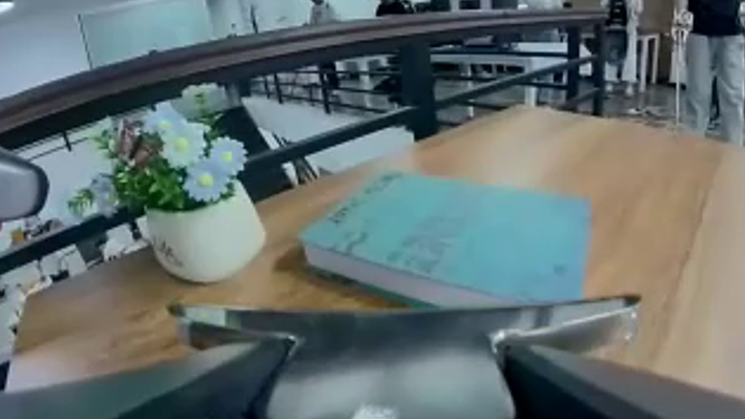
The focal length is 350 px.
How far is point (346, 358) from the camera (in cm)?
8.3
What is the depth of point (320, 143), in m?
0.73
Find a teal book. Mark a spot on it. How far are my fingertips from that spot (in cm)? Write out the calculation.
Where the fingertips would meet: at (372, 340), depth ≈ 10.7 cm
Teal book: at (455, 237), depth ≈ 30.4 cm
Forward = object depth − fingertip depth = 30.4 − 10.7 = 19.7 cm
Right of the fingertips ≈ 6.0 cm
Down from the fingertips ≈ 0.3 cm
Distance = √(forward² + right² + down²) = √(19.7² + 6.0² + 0.3²) = 20.6 cm
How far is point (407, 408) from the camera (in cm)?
6.8
